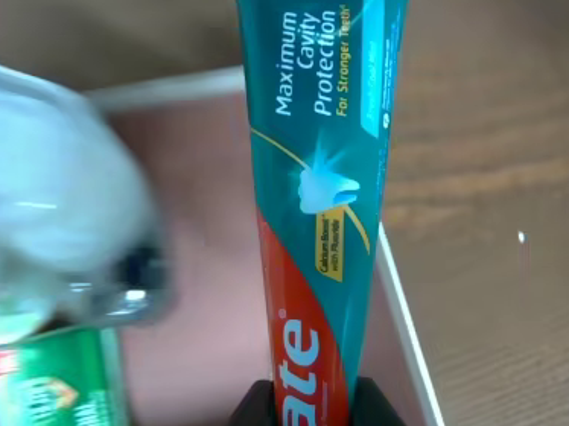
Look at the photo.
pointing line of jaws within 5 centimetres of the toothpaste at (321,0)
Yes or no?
no
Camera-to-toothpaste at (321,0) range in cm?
6.4 centimetres from the camera.
